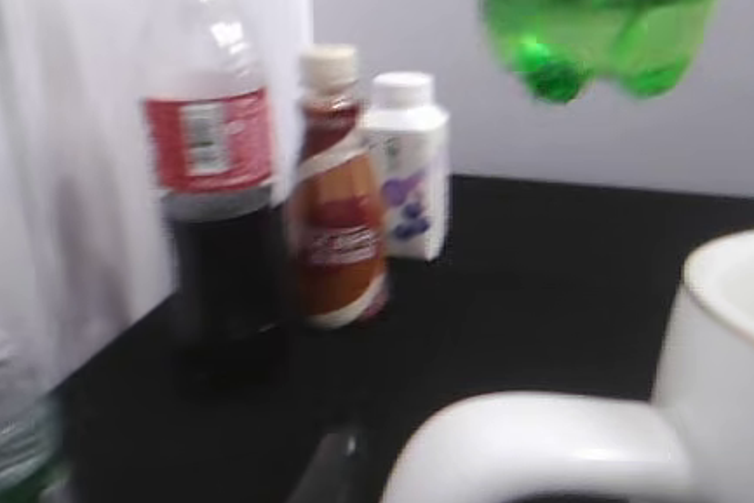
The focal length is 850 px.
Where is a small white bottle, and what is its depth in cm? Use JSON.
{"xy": [406, 190], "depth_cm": 53.3}
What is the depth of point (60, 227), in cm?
40.9
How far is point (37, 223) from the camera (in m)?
0.395
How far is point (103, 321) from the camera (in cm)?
44.6
